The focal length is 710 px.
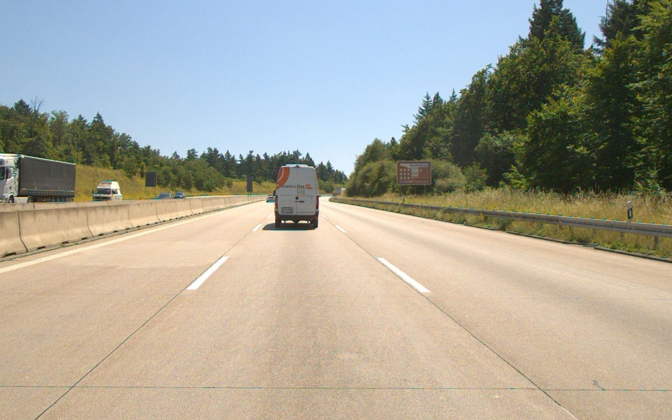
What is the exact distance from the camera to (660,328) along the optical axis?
8159 millimetres

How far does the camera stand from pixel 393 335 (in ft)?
24.9

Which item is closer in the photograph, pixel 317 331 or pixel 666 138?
pixel 317 331

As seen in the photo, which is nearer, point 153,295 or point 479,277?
point 153,295

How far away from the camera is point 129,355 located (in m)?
6.47

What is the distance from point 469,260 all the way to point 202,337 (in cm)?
1000

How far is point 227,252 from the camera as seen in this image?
17.7 meters

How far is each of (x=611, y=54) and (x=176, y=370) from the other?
54.8 meters

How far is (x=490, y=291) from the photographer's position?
11.1 m

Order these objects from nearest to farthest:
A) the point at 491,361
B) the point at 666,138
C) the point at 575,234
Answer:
the point at 491,361
the point at 575,234
the point at 666,138

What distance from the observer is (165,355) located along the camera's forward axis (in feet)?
21.3

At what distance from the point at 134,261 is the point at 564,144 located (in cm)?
4298

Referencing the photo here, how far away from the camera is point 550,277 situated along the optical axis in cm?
1318

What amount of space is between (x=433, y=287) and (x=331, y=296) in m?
2.00

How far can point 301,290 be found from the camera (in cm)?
1092

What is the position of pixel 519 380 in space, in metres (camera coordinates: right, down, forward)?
(1.50, 1.33, 5.88)

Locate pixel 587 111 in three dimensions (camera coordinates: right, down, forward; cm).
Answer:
(2214, -824, 6270)

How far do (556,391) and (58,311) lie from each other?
602 centimetres

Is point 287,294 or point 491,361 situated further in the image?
point 287,294

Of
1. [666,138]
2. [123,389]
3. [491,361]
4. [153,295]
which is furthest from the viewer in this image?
[666,138]

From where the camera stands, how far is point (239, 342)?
7.09m

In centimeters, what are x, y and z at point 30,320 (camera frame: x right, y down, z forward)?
(-353, 122, 804)

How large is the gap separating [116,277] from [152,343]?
5.52 meters
